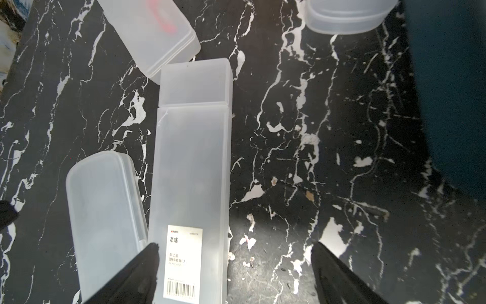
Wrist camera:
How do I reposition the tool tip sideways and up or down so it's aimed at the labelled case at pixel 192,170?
Approximately 39 millimeters to the left and 9 millimeters up.

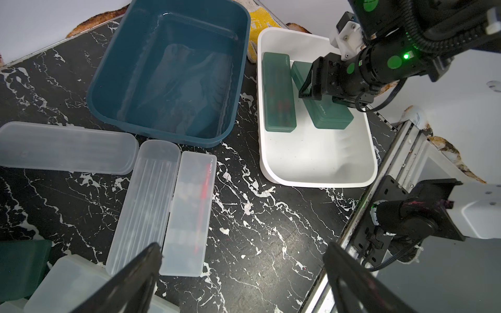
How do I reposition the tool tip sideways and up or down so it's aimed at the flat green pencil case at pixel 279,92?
Approximately 75 millimeters to the right and 26 millimeters up.

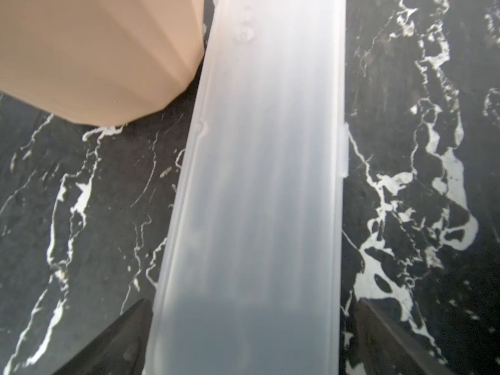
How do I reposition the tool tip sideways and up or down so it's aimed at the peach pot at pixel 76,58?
Approximately 60 millimeters to the left and 93 millimeters up.

